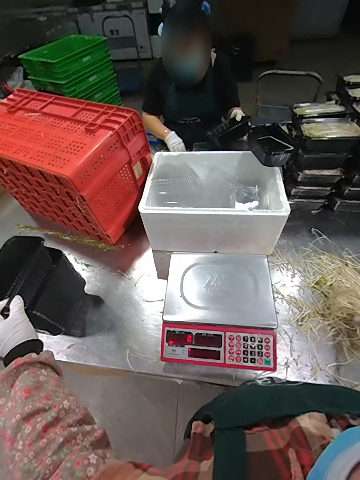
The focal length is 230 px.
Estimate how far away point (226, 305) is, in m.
0.616
